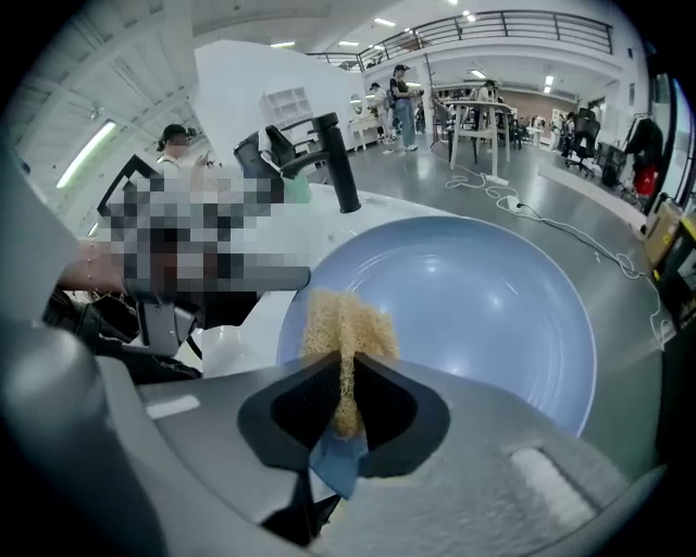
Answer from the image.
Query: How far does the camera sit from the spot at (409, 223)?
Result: 17.4 centimeters
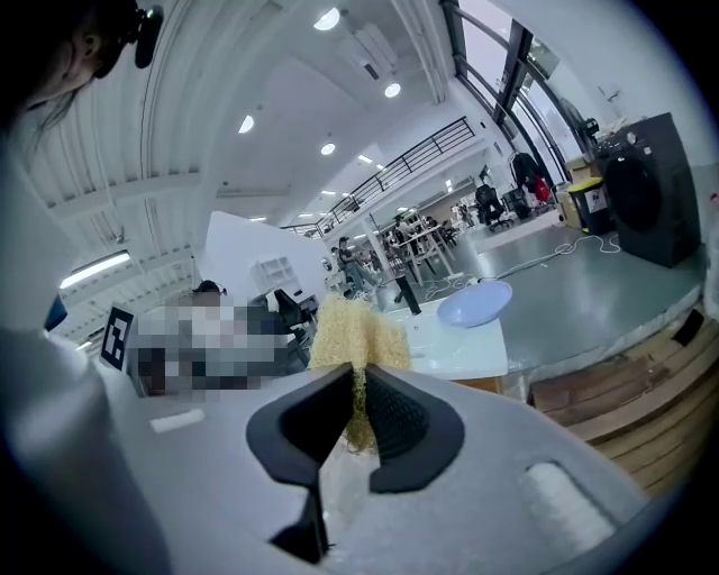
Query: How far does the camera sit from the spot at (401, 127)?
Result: 460.4 centimeters
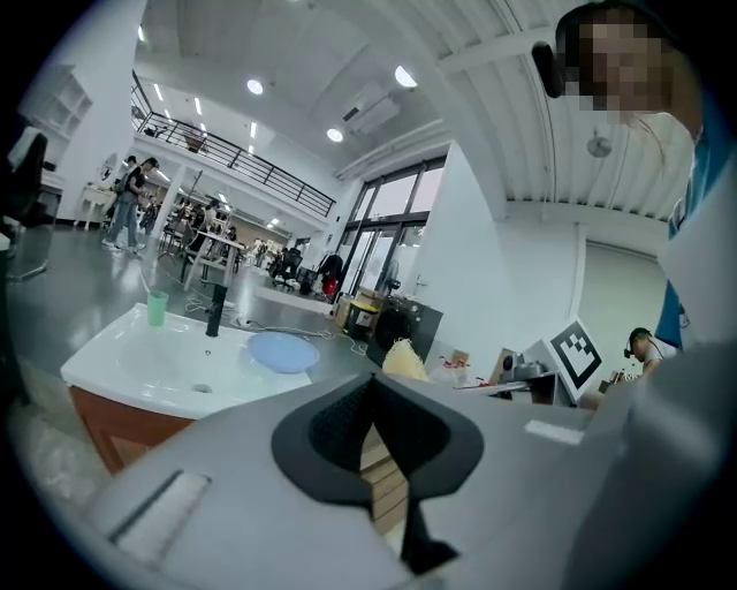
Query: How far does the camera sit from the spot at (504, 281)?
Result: 185.7 centimeters
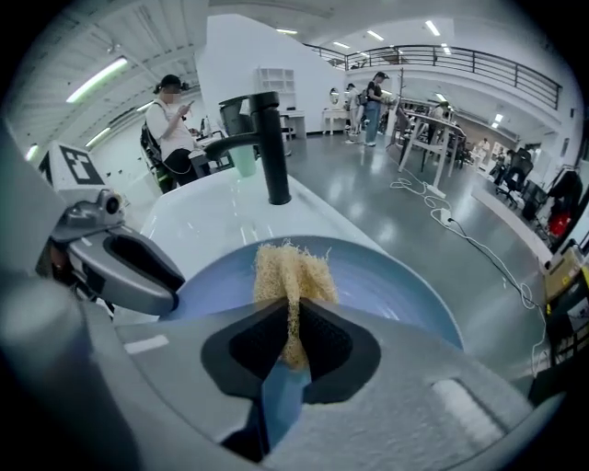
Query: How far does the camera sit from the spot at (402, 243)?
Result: 75.6 centimeters
